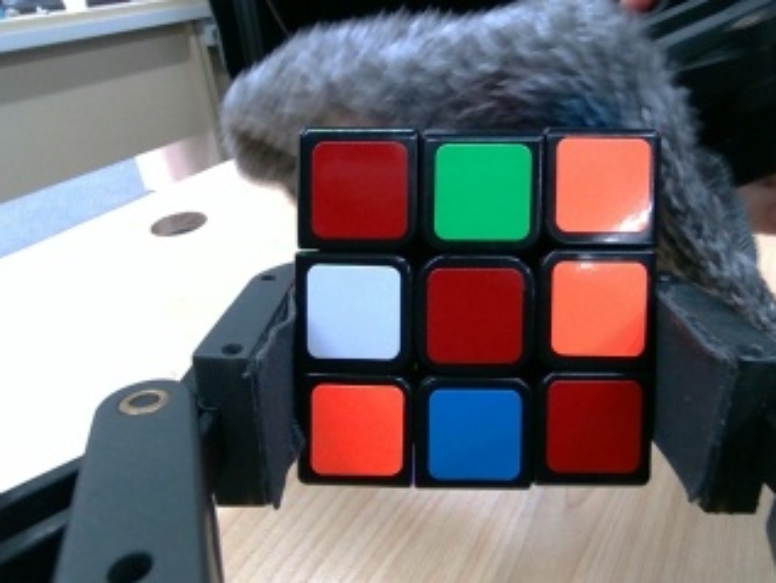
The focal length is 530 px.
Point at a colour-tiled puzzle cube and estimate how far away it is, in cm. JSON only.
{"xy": [477, 259], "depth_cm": 9.0}
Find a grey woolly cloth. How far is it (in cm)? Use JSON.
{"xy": [538, 64], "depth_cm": 11.7}
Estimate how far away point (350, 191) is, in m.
0.09
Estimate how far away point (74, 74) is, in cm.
142.4
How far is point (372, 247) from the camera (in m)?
0.09
